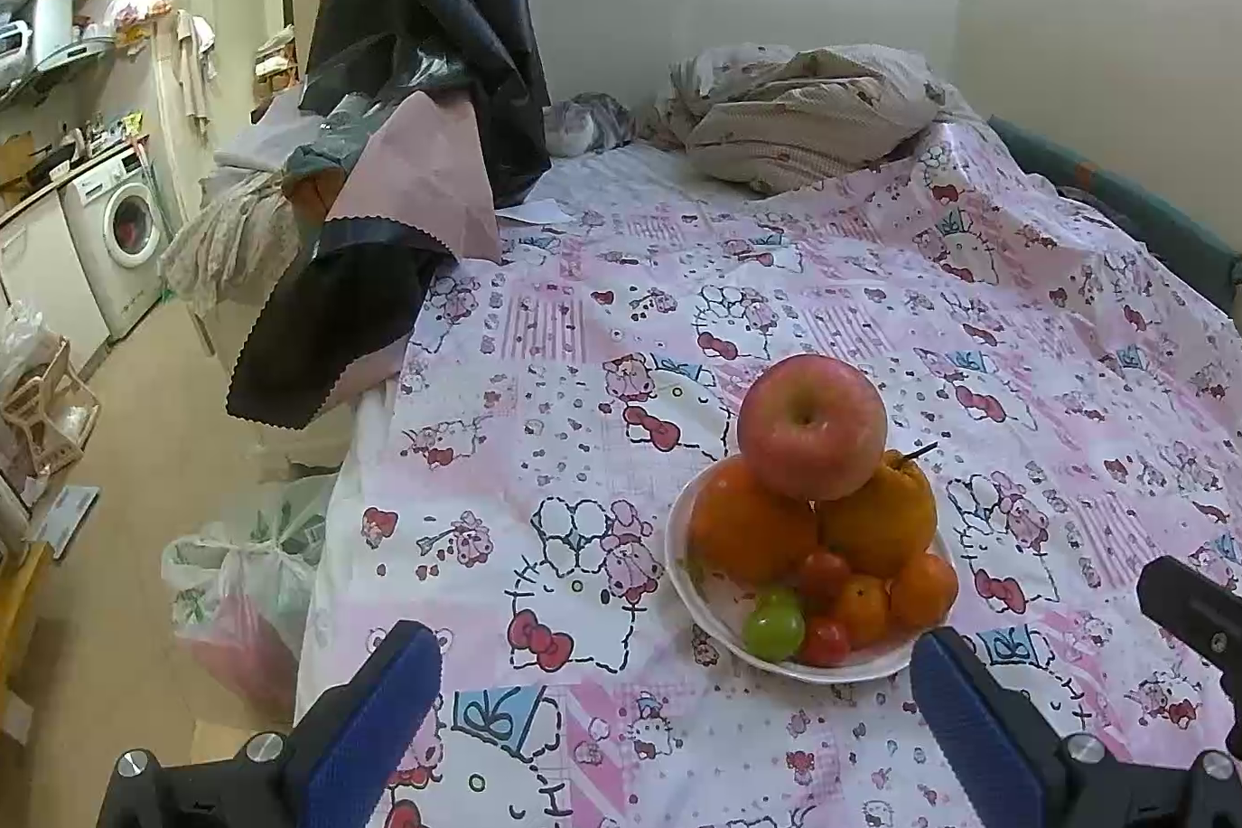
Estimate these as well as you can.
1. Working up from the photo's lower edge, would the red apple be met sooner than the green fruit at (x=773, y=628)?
no
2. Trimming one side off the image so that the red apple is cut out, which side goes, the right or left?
right
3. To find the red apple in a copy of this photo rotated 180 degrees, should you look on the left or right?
left
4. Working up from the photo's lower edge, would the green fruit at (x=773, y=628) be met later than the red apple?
no
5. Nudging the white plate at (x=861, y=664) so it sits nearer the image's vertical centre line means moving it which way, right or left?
left
